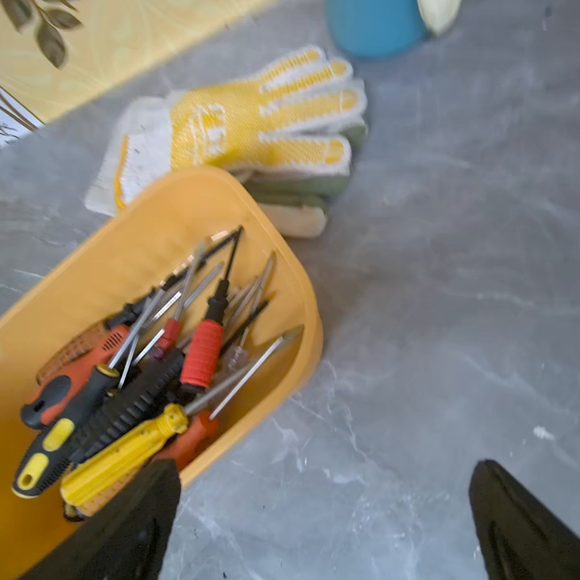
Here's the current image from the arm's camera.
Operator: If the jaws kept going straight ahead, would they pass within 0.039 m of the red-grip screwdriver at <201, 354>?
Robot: nope
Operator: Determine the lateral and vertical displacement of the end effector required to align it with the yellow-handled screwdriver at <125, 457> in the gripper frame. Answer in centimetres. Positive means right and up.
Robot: -11.3, -8.2
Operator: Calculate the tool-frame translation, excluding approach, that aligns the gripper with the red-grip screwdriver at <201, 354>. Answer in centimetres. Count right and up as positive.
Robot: -7.5, -4.3
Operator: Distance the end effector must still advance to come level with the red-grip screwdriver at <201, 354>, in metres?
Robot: 0.112
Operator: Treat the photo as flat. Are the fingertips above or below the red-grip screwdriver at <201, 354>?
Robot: below
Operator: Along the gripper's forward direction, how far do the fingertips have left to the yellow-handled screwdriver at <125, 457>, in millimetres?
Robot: 69
